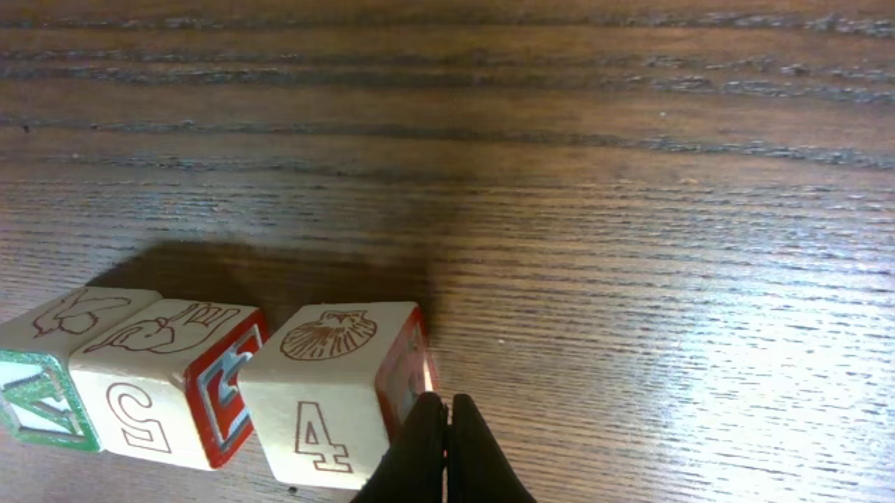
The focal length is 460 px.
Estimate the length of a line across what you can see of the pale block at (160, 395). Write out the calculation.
Actual size ≈ 3.8 cm
Opposite edges: (149, 458), (178, 300)
Apparent size = √((178 - 149)² + (458 - 300)²) = 161 px
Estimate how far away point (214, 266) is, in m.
0.119
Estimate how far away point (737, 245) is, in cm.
8.8
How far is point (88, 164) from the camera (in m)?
0.117
